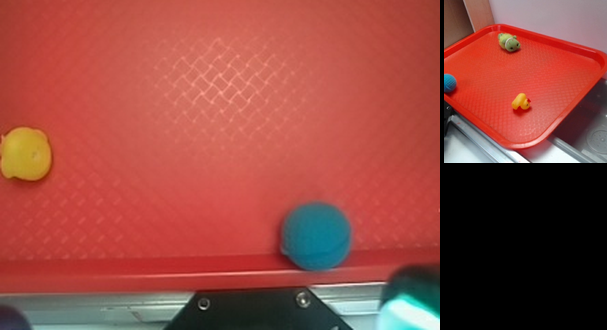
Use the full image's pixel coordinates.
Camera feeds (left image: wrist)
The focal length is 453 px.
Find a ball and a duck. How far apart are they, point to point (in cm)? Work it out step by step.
Ball: at (317, 234), depth ≈ 26.0 cm
Duck: at (26, 155), depth ≈ 26.8 cm
Gap across the image ≈ 17.8 cm
Depth gap = 26.8 − 26.0 = 0.8 cm
Total distance = √(gap across the image² + depth gap²) = √(17.8² + 0.8²) = 17.8 cm
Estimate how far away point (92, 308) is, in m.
0.274
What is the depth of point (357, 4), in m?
0.298
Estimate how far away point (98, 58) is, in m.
0.291
